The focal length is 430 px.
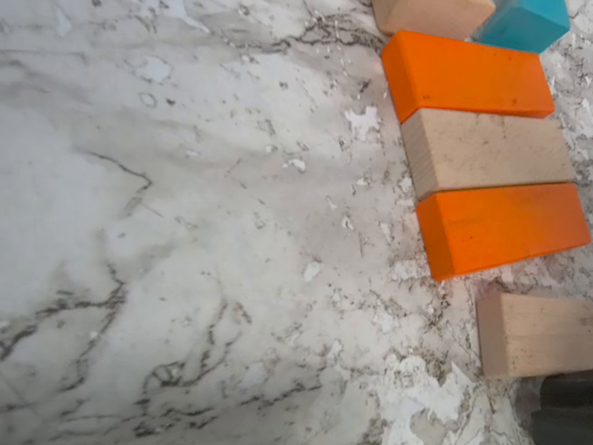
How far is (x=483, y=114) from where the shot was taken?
0.167 metres

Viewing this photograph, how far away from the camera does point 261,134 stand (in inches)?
5.63

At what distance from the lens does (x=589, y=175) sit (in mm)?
211

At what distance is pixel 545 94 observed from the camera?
18.8 centimetres

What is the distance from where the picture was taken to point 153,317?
11.8cm

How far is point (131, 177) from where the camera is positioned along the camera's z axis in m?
0.126

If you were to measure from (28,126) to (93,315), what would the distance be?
45 millimetres

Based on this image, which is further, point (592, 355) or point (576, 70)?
point (576, 70)

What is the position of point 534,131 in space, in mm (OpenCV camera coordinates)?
(108, -39, 178)

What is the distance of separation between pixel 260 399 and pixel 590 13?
30.4 centimetres

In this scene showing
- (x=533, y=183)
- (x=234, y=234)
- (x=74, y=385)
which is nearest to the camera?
(x=74, y=385)

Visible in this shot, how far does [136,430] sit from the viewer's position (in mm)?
109

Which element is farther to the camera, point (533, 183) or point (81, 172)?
point (533, 183)

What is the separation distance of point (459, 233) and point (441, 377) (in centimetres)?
4.8

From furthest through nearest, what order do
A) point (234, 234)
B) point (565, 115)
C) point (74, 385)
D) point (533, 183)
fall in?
point (565, 115)
point (533, 183)
point (234, 234)
point (74, 385)

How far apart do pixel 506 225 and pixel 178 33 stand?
0.125 m

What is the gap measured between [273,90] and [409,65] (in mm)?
51

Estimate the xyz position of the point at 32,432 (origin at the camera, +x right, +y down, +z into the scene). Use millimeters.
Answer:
(-53, 42, 104)

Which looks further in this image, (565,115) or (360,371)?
(565,115)

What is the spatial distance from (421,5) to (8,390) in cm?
16.2

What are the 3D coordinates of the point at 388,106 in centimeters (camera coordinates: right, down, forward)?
(3.7, -4.2, 16.7)

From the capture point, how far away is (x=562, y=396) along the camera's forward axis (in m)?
0.138

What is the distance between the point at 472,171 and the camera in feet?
0.510
